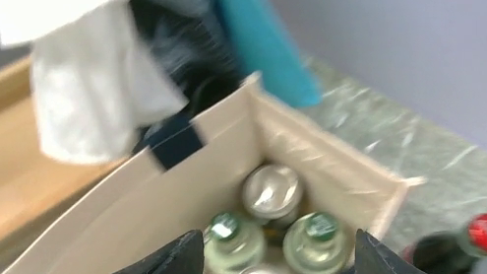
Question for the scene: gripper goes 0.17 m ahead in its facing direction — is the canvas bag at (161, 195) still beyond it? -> nope
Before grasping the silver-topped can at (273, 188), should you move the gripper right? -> nope
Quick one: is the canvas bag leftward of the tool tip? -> yep
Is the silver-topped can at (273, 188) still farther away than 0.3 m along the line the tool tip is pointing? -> nope
